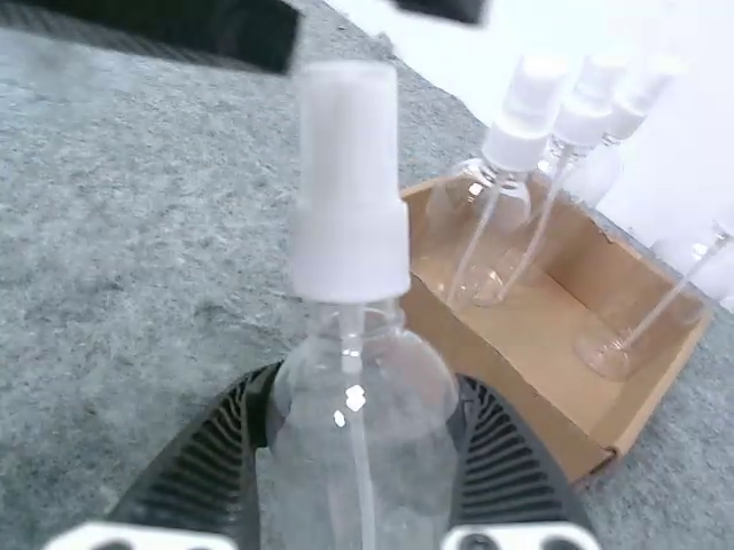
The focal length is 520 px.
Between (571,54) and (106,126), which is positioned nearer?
(106,126)

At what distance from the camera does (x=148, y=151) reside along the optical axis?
29.4 centimetres

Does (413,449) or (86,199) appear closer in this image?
(413,449)

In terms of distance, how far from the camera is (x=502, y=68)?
565 mm

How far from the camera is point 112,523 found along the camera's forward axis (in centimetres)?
7.6

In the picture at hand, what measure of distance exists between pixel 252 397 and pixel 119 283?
0.15m

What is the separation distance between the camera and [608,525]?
0.747 feet

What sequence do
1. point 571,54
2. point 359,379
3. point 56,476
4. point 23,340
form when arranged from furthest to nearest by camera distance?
1. point 571,54
2. point 23,340
3. point 56,476
4. point 359,379

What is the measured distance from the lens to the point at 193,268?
24.7 centimetres

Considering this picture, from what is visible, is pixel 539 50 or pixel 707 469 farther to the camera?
pixel 539 50

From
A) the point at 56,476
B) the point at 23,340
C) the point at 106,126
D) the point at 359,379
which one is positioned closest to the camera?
the point at 359,379

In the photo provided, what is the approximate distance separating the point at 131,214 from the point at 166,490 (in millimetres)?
207

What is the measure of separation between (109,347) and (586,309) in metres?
0.29

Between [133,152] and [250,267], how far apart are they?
102 millimetres

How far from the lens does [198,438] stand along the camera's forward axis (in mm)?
97

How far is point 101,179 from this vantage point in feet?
0.88

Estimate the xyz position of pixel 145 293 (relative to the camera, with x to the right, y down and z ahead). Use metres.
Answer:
(-0.103, 0.008, 0.230)

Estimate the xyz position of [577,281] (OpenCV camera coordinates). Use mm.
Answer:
(137, 4, 355)

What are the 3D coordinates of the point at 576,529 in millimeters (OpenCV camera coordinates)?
(30, 38, 79)

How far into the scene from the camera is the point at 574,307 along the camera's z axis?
0.35 m

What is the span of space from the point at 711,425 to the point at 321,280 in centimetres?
28.3

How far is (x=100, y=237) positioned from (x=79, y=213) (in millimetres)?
19

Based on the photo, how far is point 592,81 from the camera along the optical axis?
0.822 feet
